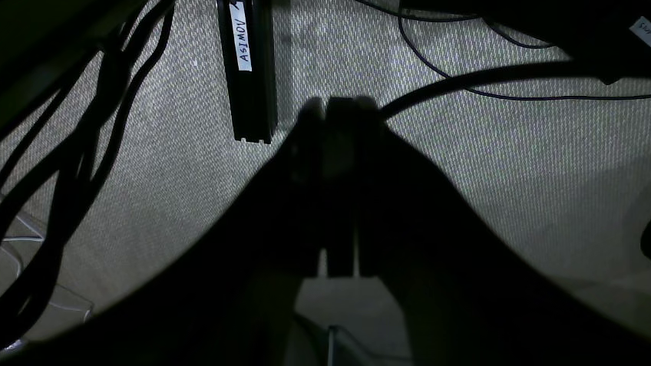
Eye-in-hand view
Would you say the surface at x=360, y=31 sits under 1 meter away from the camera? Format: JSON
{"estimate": true}
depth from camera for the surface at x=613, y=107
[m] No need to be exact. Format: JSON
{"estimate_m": 0.73}
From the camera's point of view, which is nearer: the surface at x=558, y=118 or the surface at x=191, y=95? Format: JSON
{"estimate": "surface at x=558, y=118"}
